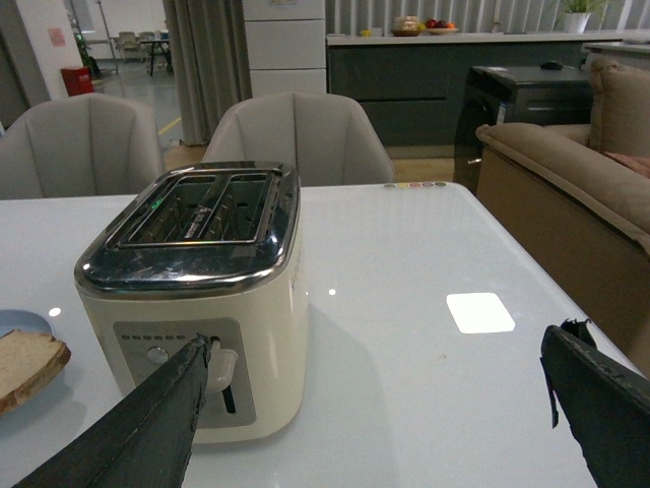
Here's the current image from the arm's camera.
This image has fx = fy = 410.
Sweeping across the picture rightward, which of the toaster at (199,256) or the bread at (33,358) gets touched last?
Answer:
the toaster
Reading this image like a line of Arabic text, which would you reach first, the bread at (33,358) or the toaster at (199,256)?
Answer:
the toaster
